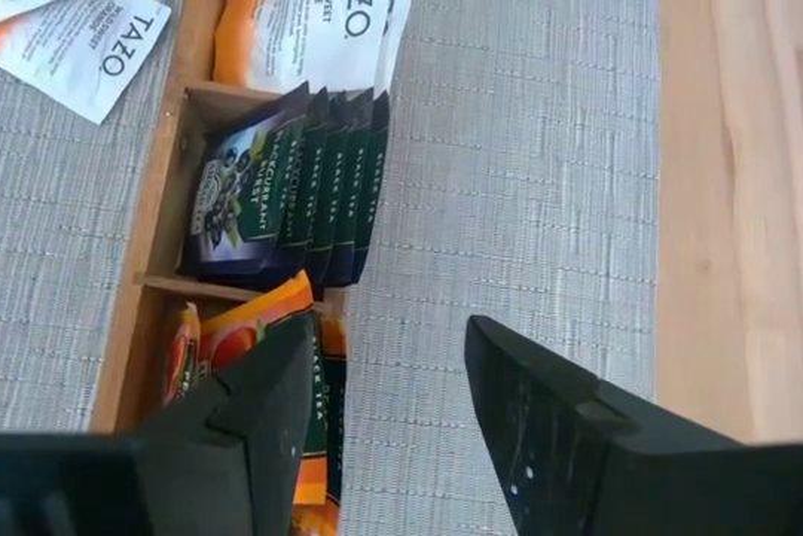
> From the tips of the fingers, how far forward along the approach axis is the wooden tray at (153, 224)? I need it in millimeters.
74
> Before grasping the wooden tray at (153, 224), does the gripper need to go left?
yes
